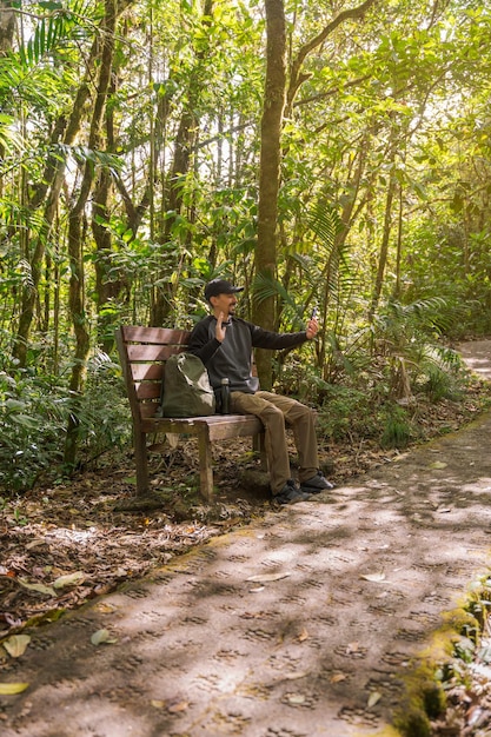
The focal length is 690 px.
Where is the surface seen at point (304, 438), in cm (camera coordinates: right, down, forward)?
(42, 51, 499)

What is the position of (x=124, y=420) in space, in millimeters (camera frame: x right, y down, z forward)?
(-988, 427, 5633)

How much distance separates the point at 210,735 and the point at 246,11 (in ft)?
25.6

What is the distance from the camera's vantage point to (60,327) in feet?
28.1

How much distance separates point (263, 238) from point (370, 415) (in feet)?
7.12

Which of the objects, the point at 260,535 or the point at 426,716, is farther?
the point at 260,535

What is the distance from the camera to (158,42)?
877 centimetres

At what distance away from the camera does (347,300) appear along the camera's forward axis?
770cm

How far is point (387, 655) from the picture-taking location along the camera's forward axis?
7.63 ft

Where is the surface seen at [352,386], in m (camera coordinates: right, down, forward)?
(1.21, 0.21, 7.80)

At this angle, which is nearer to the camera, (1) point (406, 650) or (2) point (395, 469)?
(1) point (406, 650)

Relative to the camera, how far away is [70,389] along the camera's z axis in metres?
5.52

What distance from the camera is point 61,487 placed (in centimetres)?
505

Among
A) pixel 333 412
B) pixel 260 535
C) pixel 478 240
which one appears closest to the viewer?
pixel 260 535

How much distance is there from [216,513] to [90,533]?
76 cm

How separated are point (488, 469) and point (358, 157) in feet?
18.2

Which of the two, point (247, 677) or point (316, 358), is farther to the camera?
point (316, 358)

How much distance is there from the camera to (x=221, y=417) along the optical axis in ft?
15.4

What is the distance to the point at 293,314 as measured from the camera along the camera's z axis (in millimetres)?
7156

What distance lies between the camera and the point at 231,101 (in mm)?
8125

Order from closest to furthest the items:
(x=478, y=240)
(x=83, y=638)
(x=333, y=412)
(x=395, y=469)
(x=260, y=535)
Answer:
(x=83, y=638)
(x=260, y=535)
(x=395, y=469)
(x=333, y=412)
(x=478, y=240)

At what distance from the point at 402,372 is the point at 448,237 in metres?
11.8

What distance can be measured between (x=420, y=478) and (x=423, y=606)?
252 cm
